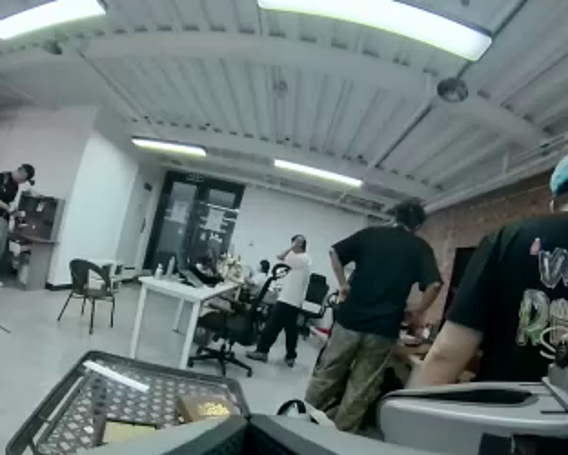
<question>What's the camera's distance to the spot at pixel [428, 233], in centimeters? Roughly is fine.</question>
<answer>~392 cm</answer>
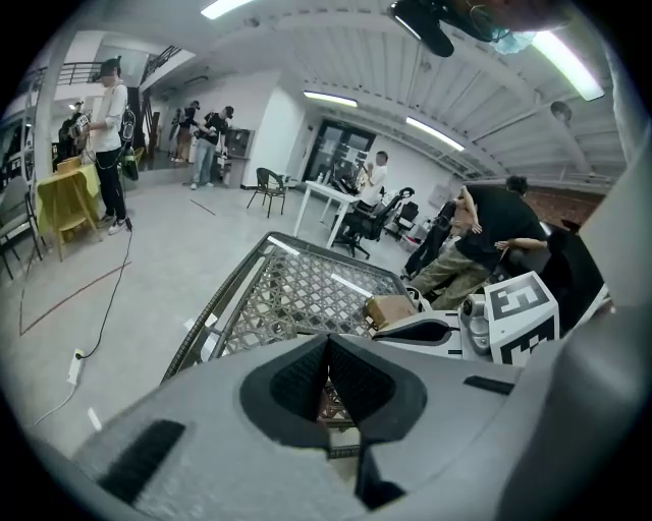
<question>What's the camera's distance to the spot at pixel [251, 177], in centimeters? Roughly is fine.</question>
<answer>~308 cm</answer>
